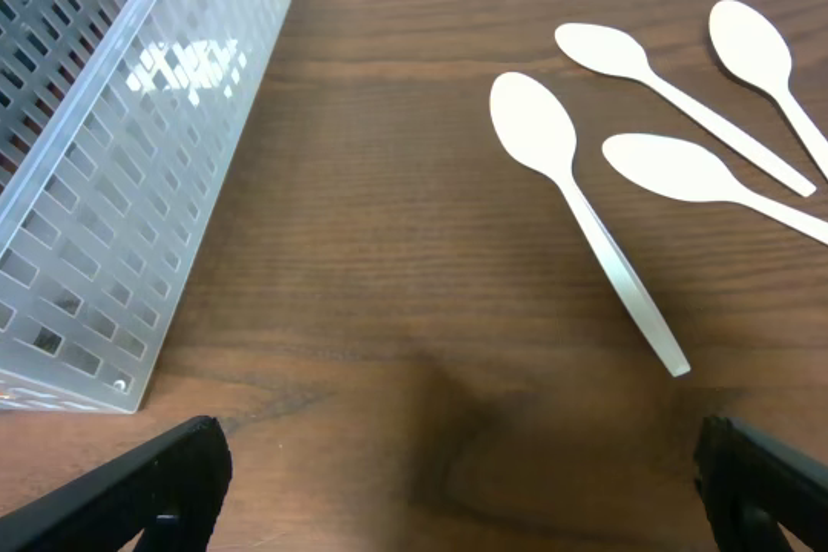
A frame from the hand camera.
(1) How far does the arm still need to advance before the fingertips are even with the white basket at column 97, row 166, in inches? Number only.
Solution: 3.9
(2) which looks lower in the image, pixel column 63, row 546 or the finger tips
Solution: pixel column 63, row 546
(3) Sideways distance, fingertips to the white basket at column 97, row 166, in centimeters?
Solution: left by 12.4
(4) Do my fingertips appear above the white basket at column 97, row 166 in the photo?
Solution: no
